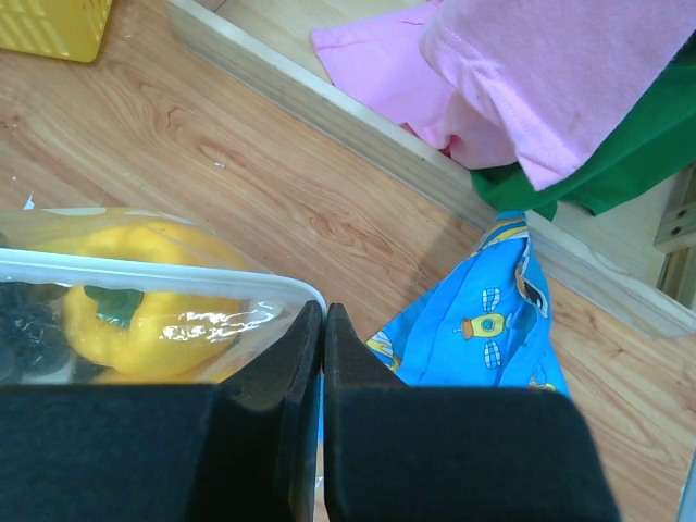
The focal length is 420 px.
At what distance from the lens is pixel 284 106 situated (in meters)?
0.42

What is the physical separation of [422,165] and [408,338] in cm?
15.5

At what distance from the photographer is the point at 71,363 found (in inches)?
7.35

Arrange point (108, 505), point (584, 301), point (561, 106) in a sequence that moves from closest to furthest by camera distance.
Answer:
point (108, 505) < point (561, 106) < point (584, 301)

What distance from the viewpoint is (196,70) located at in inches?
16.37

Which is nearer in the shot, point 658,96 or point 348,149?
point 658,96

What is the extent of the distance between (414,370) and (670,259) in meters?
0.31

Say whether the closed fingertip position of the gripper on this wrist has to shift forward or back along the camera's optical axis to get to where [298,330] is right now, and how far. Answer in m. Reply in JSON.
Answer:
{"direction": "back", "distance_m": 0.034}

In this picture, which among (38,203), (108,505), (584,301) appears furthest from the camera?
(584,301)

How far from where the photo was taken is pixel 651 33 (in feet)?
0.46

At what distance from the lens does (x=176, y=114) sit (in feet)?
1.31

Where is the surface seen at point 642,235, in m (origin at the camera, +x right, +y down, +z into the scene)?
(0.319, -0.024, 0.449)

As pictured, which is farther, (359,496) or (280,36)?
(280,36)

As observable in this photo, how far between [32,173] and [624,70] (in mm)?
425

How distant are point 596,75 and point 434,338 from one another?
0.756ft

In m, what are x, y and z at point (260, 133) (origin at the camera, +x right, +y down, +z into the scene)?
(-0.082, -0.121, 0.409)

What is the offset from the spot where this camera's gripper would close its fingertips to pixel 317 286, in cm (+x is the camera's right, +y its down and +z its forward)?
(-1.8, 0.6, 22.8)

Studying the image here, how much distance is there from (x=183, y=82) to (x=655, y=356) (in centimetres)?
54.0

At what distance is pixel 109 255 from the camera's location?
7.29 inches

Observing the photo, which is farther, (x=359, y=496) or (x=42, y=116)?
(x=42, y=116)

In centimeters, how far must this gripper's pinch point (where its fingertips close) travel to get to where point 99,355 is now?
10.9

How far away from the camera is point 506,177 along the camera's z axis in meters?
0.32

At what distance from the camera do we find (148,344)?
0.18 m

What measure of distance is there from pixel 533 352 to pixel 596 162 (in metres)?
0.16

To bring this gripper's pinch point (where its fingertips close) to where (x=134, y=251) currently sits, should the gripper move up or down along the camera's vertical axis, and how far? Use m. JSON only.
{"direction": "up", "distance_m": 0.022}

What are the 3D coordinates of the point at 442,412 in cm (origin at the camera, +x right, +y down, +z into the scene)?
(0.7, 1.2, 3.2)

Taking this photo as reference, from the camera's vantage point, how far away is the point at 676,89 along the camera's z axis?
0.19 m
